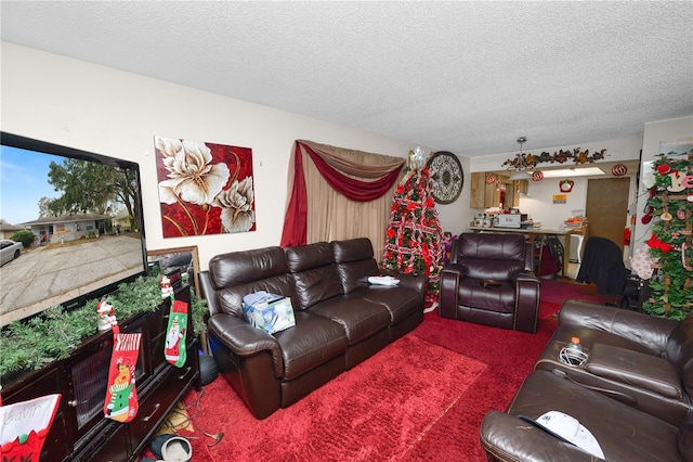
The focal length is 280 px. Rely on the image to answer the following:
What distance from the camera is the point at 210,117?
8.25 ft

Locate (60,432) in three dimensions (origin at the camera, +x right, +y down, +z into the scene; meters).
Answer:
(-1.11, 0.78, 1.08)

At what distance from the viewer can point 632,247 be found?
3.65 m

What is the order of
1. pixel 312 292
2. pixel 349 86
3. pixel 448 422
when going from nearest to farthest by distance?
pixel 448 422 → pixel 349 86 → pixel 312 292

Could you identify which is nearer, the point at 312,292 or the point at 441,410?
the point at 441,410

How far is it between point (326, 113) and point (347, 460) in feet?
9.92

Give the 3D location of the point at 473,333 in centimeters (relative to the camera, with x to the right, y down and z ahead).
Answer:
(139, 112, 304)

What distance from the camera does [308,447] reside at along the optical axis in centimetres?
164

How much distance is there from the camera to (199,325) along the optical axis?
2.14 metres

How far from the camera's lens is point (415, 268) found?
12.9 ft

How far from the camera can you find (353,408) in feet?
6.38

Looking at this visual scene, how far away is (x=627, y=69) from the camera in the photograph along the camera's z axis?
206 cm

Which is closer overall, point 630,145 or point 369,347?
point 369,347

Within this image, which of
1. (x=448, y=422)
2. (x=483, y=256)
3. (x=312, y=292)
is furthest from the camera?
(x=483, y=256)

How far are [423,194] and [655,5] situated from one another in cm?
271

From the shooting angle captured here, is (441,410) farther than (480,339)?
No

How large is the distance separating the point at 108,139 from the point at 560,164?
20.2ft

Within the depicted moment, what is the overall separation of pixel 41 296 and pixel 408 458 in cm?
199

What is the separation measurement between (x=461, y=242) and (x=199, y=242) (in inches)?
128

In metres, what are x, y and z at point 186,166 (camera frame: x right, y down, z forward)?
(-1.38, -0.56, 2.39)

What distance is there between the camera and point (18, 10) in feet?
4.49

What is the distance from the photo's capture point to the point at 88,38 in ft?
5.33

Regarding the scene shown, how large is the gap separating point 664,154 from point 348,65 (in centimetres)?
390
